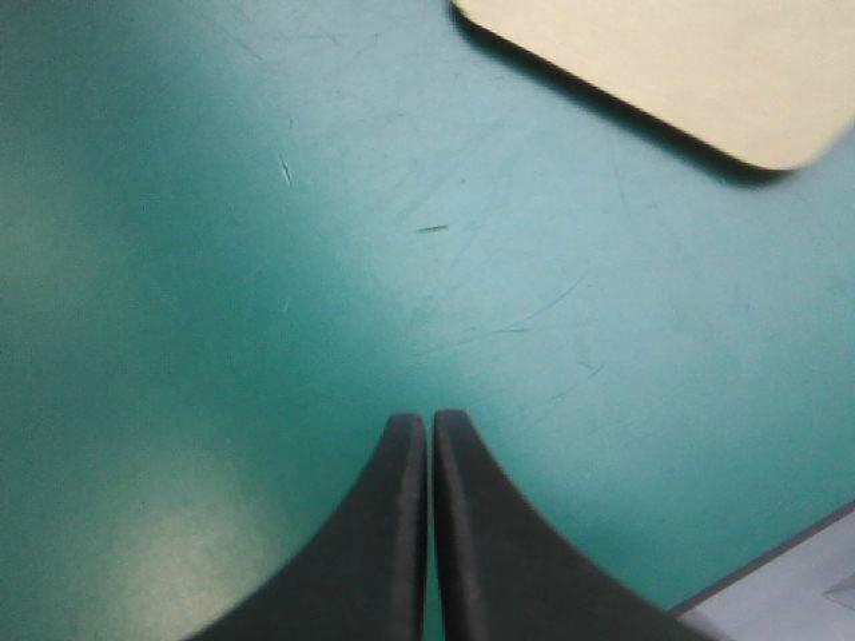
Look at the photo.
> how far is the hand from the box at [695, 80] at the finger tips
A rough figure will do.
Approximately 16 centimeters
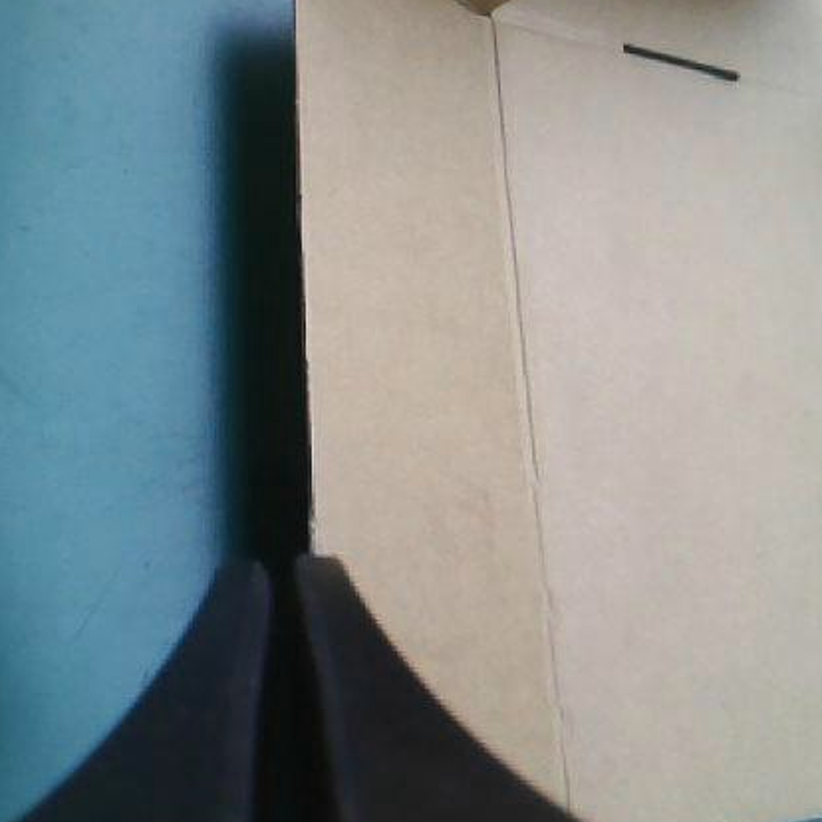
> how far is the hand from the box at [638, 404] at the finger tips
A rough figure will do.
Approximately 25 centimeters
